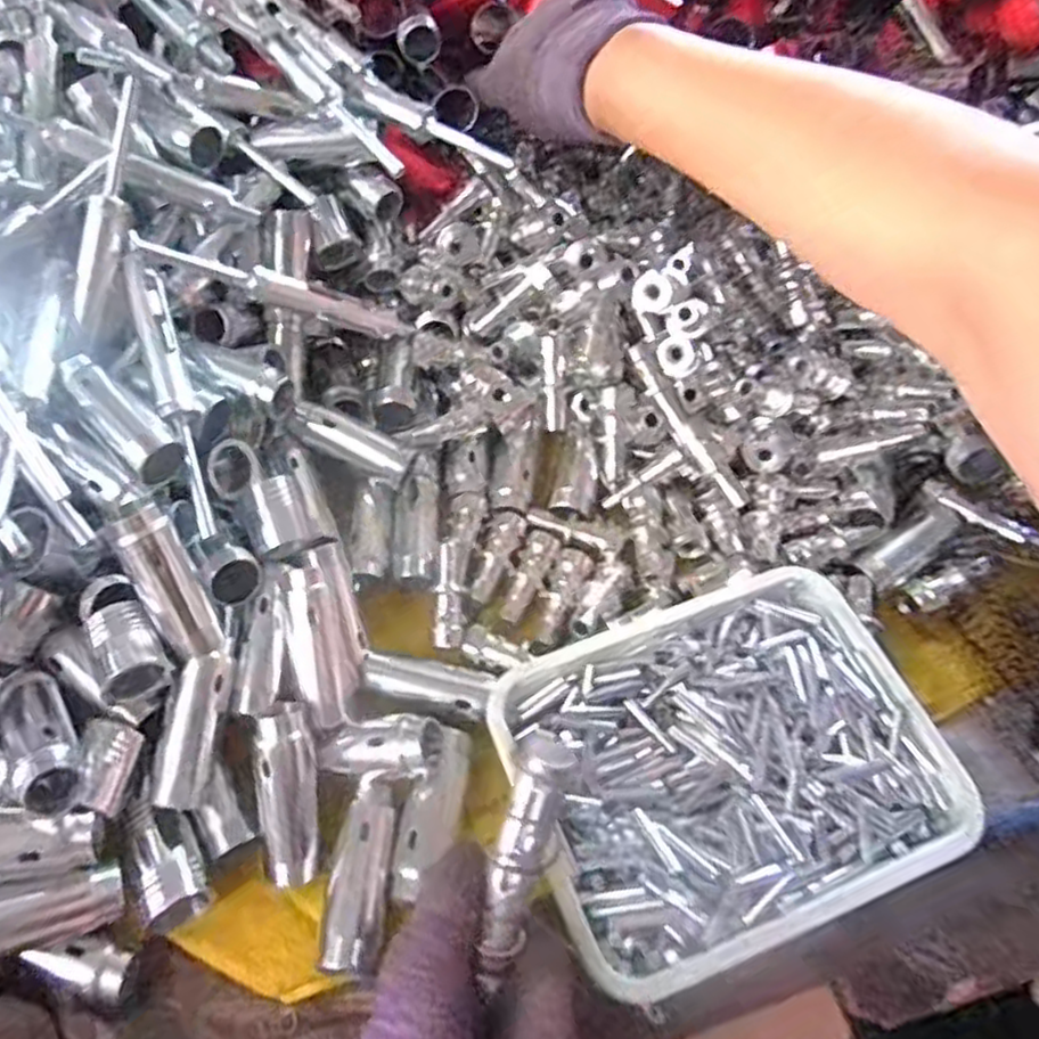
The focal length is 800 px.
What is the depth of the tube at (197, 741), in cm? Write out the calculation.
Endpoints: (210, 652), (172, 811)
True size ≈ 7.0 cm
Size in pixels = sqrt((210 - 172)^2 + (811 - 652)^2) = 163 px
Distance = focal length * true size / size in pixels = 800 * 7.0 / 163 = 34.4 cm
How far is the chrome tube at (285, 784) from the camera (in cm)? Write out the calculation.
Endpoints: (279, 703), (295, 889)
True size ≈ 7.9 cm
Size in pixels = sqrt((295 - 279)^2 + (889 - 703)^2) = 187 px
Distance = focal length * true size / size in pixels = 800 * 7.9 / 187 = 33.8 cm
